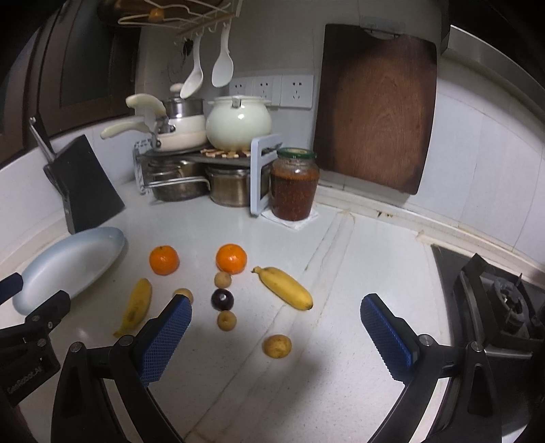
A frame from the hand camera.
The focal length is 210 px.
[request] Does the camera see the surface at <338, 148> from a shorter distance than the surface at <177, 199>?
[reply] yes
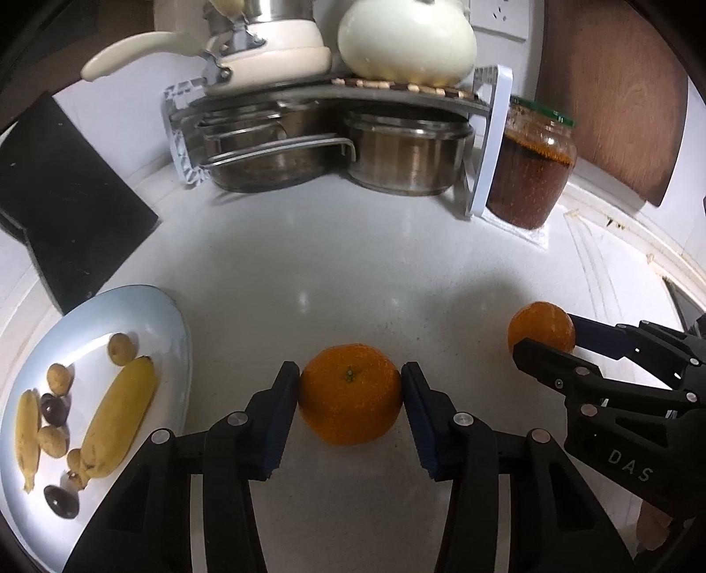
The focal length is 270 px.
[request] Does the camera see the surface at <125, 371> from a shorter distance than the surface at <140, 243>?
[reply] yes
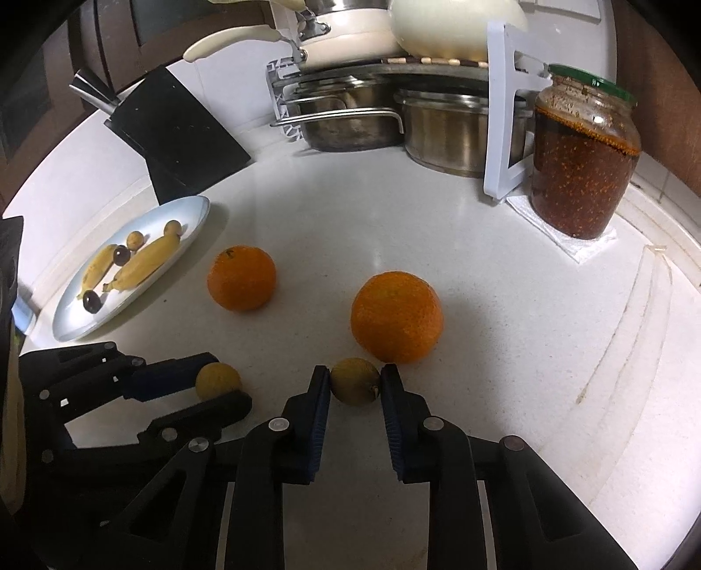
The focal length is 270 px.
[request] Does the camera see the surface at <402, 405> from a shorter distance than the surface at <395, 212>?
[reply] yes
